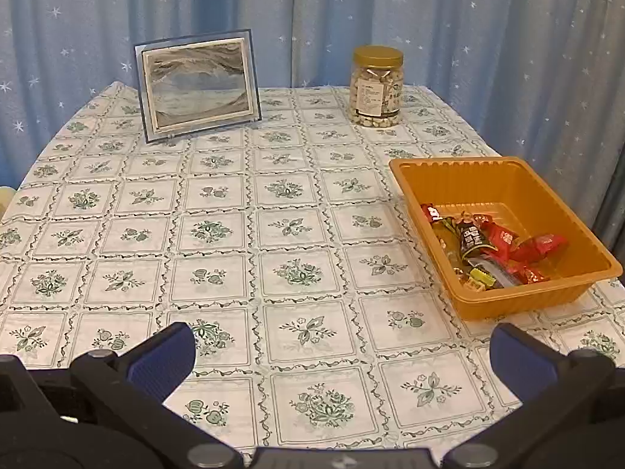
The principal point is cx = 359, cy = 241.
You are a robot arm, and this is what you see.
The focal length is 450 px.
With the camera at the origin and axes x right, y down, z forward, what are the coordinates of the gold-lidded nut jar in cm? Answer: (5.6, -23.0, 81.5)
